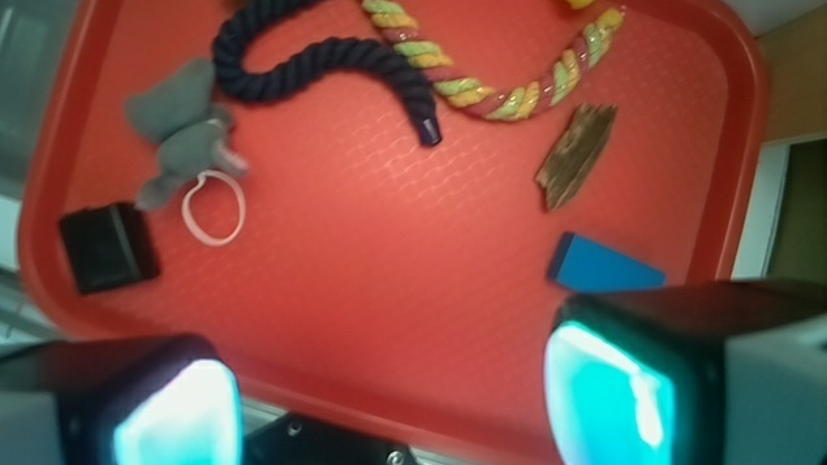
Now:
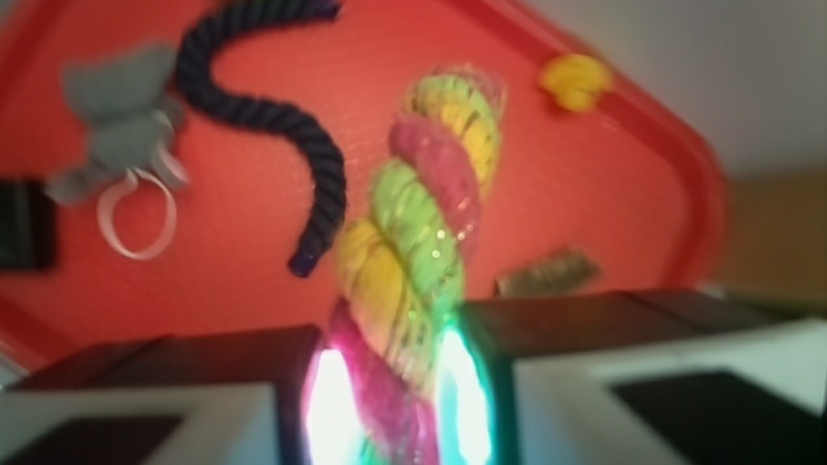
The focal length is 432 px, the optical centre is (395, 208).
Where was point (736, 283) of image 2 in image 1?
[791, 132]
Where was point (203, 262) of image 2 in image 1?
[281, 238]
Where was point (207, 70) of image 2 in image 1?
[242, 69]
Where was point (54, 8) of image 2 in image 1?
[97, 57]
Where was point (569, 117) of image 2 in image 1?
[580, 15]
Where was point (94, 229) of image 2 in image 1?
[182, 231]
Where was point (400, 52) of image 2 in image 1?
[403, 4]
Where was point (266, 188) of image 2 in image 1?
[317, 159]
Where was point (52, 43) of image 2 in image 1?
[105, 87]
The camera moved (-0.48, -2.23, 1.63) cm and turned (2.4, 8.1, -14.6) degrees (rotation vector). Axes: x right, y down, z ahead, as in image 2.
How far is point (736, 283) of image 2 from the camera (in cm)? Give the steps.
In image 1: (791, 132)
Lens distortion: too large to triangulate
Depth ≈ 22.7 cm
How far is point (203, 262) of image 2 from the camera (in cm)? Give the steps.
In image 1: (281, 238)
Lens distortion: small
Corrected for the turn = (281, 238) rotated by (-2.4, -8.1, 14.6) degrees = (206, 219)
Disparity in y = 219 - 262 = -43 px
Pixels from centre = 219 - 208 = 11 px
Depth = (focal length × move down - pixels from centre × move ahead) / disparity = (432 × (-2.23) - 11 × 1.63) / (-43) = (-963.36 - 17.93) / (-43) = -981.29 / (-43) = 22.8 cm
